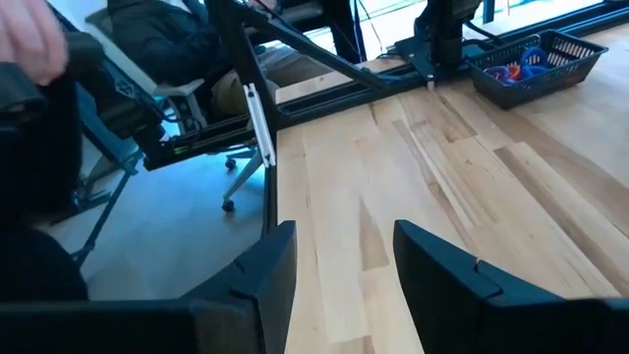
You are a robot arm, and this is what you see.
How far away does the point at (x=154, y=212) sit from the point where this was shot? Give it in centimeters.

I'd say 197.4 centimeters.

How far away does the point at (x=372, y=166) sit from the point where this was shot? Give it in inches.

The camera is 19.0 inches from the point at (x=372, y=166).

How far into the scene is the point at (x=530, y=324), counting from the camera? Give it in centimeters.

I'd estimate 4.8 centimeters.

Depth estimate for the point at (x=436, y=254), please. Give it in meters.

Around 0.078 meters.

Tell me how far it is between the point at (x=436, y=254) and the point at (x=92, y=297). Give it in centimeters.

About 200.5 centimeters.

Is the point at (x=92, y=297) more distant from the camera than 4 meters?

no

